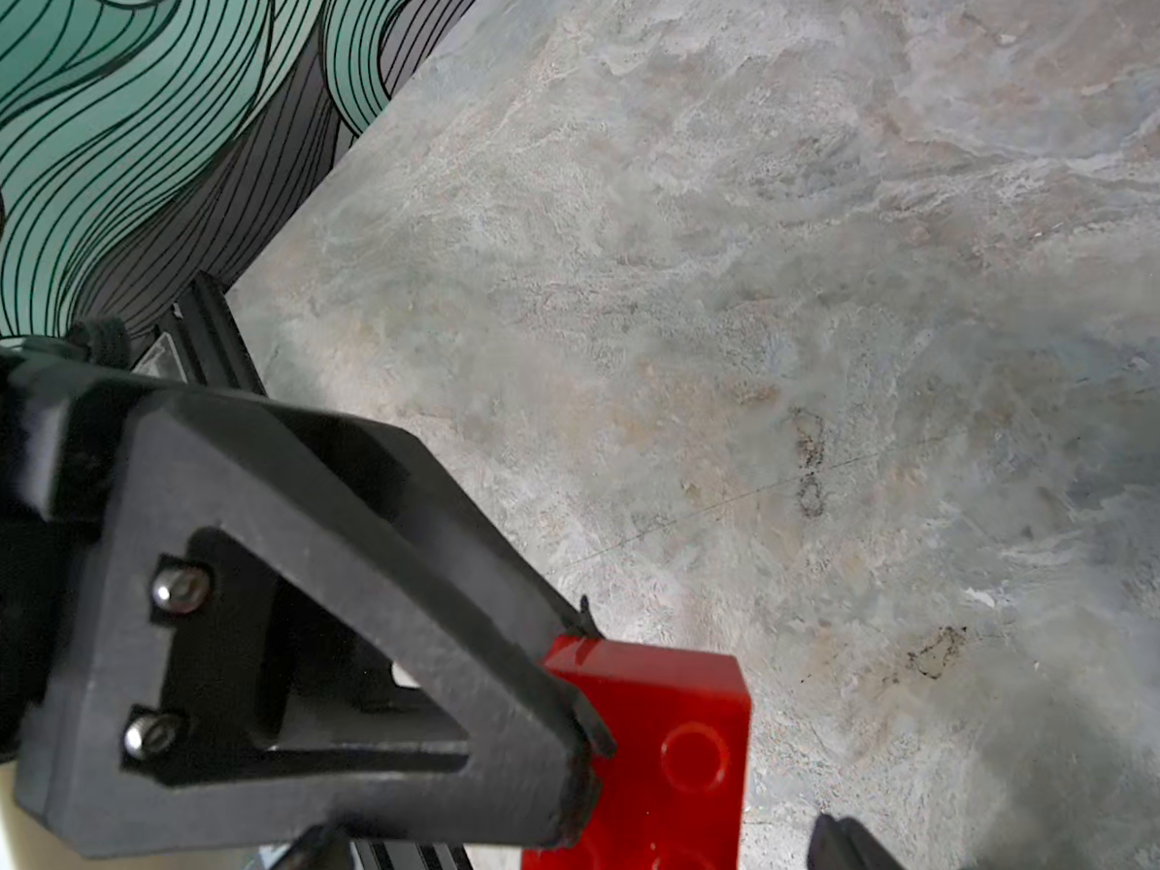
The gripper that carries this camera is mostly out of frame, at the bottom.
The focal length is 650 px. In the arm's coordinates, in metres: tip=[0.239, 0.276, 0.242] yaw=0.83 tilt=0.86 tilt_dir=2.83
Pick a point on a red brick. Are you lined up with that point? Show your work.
Red brick: at (668, 784)
Where the gripper would land if it went straight down: (572, 856)
Gap right in the image ≈ 0.013 m
Gap up in the image ≈ 0.009 m
Image right, in the arm's axes = (cos(yaw), sin(yaw)) = (cos(0.83), sin(0.83)) = (0.675, 0.738)
Image up, in the arm's axes = (-sin(yaw), cos(yaw)) = (-0.738, 0.675)
Move = gap right × image right + gap up × image up = 0.013 × (0.675, 0.738) + 0.009 × (-0.738, 0.675) = (0.002, 0.016) m
Goal = tip + move = (0.239, 0.276) + (0.002, 0.016) = (0.241, 0.292) m
Distance to move = √(0.002² + 0.016²) = 0.016 m
Lined up (within 0.02 m)? 0.016 < 0.02, so yes
